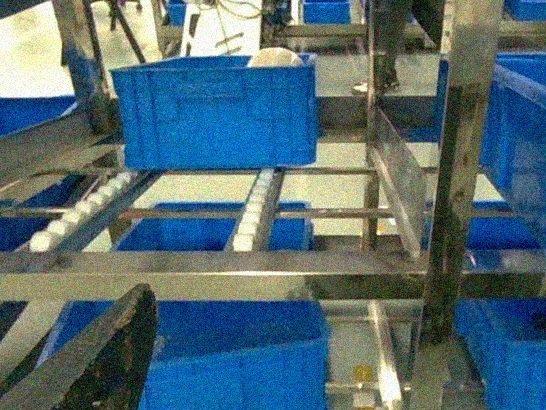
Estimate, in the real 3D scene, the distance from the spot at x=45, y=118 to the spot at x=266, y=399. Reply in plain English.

35.2 in or so.

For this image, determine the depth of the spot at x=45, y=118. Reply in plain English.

Maybe 51.6 in.

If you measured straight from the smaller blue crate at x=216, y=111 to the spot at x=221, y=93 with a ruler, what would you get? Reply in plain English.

Roughly 1.2 in.

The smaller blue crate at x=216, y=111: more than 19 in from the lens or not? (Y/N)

Y

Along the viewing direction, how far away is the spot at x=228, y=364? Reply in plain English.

Roughly 30.4 in from the viewpoint.

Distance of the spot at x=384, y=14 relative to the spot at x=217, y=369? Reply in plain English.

roughly 30.3 in

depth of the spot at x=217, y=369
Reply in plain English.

Maybe 30.4 in.

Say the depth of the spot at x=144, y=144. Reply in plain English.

About 33.1 in from the camera.

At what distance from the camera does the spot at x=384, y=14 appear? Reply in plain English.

Depth: 41.8 in.

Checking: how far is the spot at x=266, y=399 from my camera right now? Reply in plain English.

The camera is 31.6 in from the spot at x=266, y=399.

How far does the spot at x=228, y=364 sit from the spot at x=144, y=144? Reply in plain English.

Around 14.2 in, point to point.

